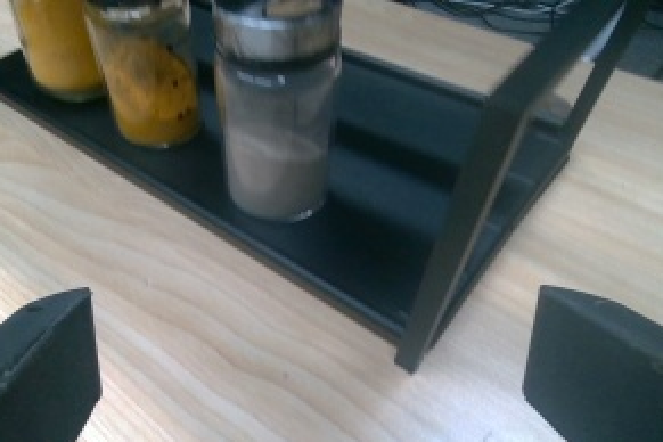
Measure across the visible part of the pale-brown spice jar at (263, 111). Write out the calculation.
Real span ≈ 5.4 cm
Edges: (219, 111), (331, 111)
Span in pixels = 331 - 219 = 112 px
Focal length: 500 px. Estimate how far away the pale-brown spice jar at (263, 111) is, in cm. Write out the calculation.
Distance from the camera = focal length · real span / span in pixels = 500 · 5.4 / 112 = 24.1 cm
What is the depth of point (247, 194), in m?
0.27
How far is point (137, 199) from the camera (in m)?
0.31
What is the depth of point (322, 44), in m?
0.21
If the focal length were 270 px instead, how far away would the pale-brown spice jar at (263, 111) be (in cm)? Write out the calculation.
Distance from the camera = focal length · real span / span in pixels = 270 · 5.4 / 112 = 13.0 cm
